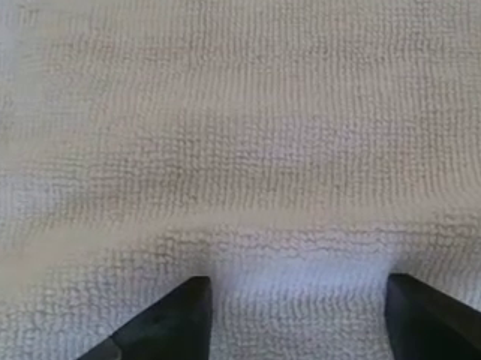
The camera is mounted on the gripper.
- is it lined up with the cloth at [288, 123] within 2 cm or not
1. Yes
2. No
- 2
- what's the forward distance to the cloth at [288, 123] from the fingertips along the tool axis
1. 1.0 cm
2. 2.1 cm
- 2
